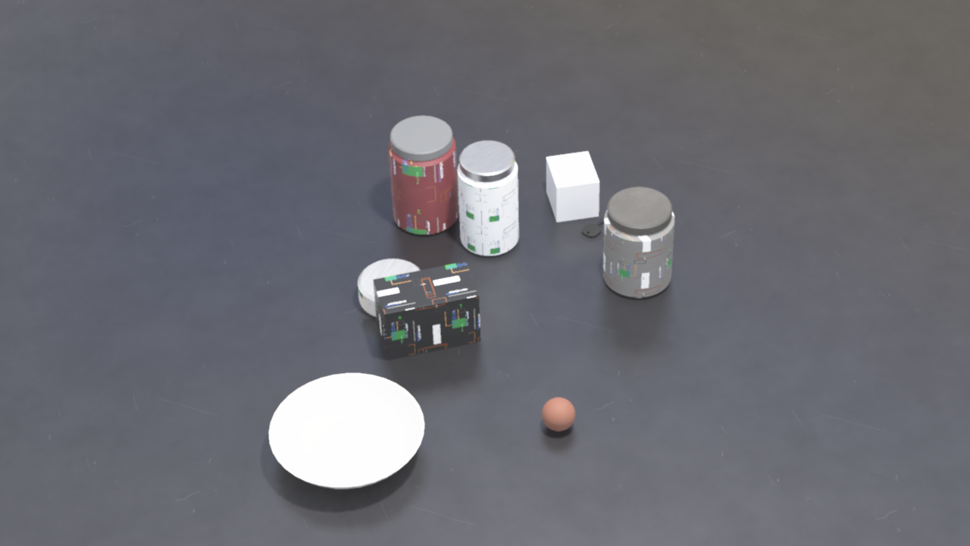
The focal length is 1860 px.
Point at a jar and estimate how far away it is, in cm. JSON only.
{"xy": [638, 242], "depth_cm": 231.9}
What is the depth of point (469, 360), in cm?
231.2
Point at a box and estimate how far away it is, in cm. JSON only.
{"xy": [427, 310], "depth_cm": 227.8}
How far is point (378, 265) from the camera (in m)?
2.40
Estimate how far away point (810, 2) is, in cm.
287.5
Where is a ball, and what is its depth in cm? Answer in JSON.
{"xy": [558, 414], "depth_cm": 219.3}
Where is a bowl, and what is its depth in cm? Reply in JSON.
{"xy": [346, 431], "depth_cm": 222.3}
